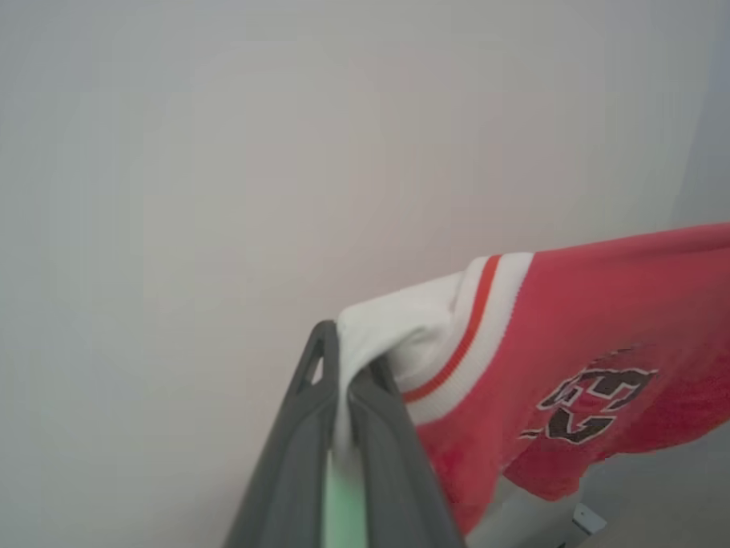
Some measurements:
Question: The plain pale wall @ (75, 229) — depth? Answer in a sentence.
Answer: The plain pale wall @ (75, 229) appears at a camera distance of 21.2 cm.

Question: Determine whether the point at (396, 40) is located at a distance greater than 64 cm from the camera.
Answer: no

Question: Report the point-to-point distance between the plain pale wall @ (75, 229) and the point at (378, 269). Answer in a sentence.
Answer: Taking depth into account, the plain pale wall @ (75, 229) and the point at (378, 269) are 20.0 cm apart.

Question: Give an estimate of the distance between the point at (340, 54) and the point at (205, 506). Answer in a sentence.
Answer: The point at (340, 54) and the point at (205, 506) sit about 34.6 cm from each other.

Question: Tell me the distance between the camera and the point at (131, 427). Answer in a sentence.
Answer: The camera is separated from the point at (131, 427) by 25.5 cm.

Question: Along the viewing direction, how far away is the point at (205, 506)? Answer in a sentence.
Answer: The distance from the camera to the point at (205, 506) is 29.7 cm.

